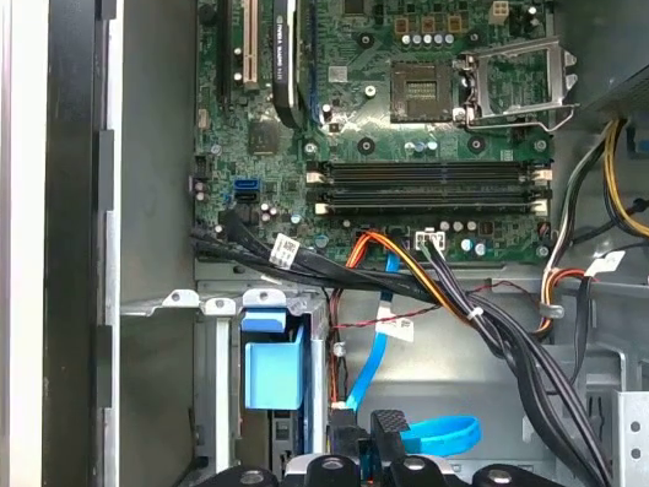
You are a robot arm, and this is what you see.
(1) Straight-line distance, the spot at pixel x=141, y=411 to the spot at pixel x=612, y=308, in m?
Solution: roughly 0.252 m
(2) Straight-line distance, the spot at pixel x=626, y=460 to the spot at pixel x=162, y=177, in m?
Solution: roughly 0.260 m
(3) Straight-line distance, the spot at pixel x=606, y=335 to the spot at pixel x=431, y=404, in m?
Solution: roughly 0.134 m
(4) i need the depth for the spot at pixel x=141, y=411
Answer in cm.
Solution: roughly 25.8 cm
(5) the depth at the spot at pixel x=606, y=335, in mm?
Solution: roughly 252 mm
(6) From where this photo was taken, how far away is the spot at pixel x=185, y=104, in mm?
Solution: roughly 329 mm
